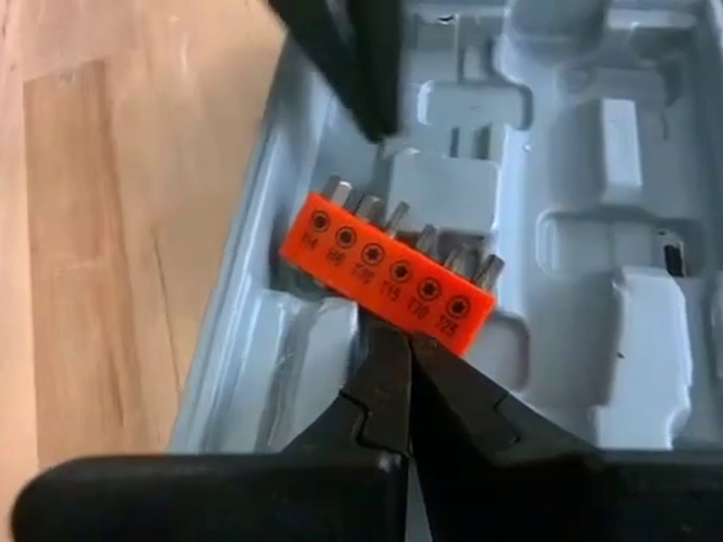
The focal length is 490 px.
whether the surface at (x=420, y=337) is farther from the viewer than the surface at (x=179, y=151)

no

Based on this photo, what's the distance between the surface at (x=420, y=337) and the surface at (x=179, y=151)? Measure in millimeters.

108 millimeters

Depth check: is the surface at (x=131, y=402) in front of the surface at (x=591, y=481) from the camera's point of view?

no

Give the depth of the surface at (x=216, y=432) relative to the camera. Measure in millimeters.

104 millimeters

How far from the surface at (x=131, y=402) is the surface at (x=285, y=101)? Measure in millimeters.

90 millimeters

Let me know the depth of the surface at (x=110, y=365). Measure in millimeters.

134 millimeters

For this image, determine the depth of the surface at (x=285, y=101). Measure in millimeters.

131 millimeters

